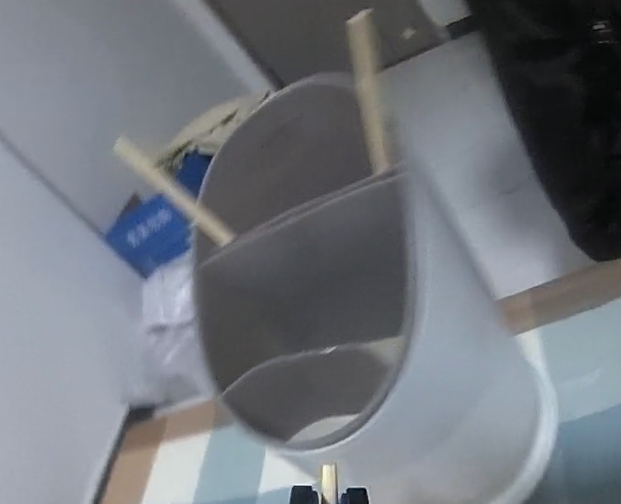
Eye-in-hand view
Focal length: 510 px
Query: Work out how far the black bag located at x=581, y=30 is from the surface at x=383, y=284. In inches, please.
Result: 9.3 inches
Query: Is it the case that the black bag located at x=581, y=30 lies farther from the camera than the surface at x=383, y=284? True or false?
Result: true
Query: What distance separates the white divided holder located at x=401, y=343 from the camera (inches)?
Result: 5.4 inches
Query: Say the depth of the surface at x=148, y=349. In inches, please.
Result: 47.7 inches
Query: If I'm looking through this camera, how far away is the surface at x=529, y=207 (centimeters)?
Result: 94.0 centimeters
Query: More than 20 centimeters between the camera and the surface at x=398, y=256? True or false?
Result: false
